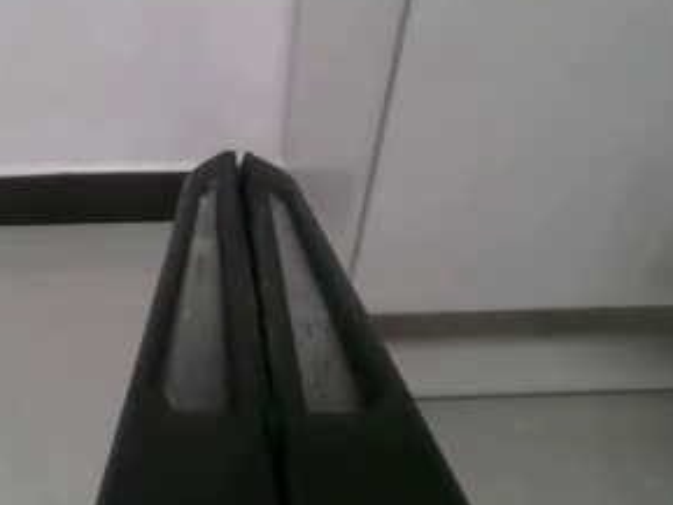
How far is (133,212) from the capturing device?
0.774 meters

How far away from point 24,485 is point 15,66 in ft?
1.215

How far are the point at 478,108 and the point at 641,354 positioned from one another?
40.1 cm

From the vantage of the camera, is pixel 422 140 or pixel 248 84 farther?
pixel 248 84

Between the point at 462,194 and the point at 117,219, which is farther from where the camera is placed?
the point at 117,219

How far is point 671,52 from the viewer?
492 mm

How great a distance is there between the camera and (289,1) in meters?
0.669

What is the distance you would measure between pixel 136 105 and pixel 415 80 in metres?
0.342

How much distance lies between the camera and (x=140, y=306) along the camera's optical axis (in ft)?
2.373

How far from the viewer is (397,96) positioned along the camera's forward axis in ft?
1.522

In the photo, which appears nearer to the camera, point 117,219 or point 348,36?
point 348,36

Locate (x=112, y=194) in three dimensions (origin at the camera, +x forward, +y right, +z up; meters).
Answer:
(0.753, -0.231, 0.060)

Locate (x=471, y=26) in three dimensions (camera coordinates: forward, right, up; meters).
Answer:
(0.443, 0.073, 0.128)

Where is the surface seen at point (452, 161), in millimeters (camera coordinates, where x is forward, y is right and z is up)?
(515, 72, 60)

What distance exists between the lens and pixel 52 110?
26.93 inches

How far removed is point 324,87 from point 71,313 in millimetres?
330

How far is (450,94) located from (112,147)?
385 mm

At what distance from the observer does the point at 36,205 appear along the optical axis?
2.414 feet

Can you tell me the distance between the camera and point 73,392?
2.147 ft

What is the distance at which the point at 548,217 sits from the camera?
0.575 m

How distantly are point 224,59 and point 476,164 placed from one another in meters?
0.285
